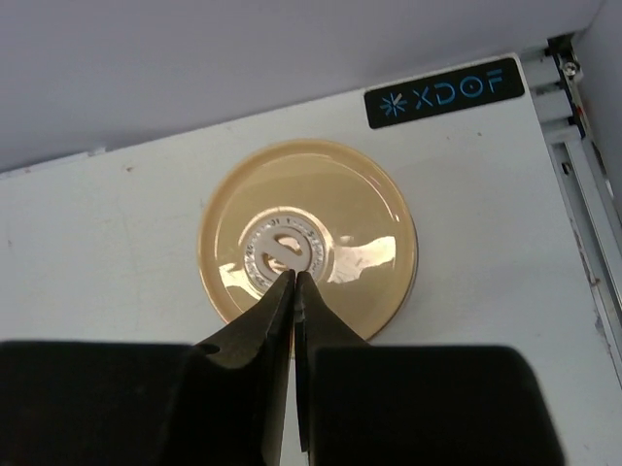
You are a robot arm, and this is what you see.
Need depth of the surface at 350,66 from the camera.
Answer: About 27.9 cm from the camera.
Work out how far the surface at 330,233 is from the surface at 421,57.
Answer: The distance is about 16.9 cm.
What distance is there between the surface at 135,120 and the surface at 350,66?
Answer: About 18.4 cm.
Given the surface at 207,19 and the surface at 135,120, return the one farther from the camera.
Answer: The surface at 135,120 sits farther back.
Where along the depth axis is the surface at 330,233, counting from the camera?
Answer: 20.1 cm, roughly.
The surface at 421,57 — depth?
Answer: Approximately 28.0 cm.
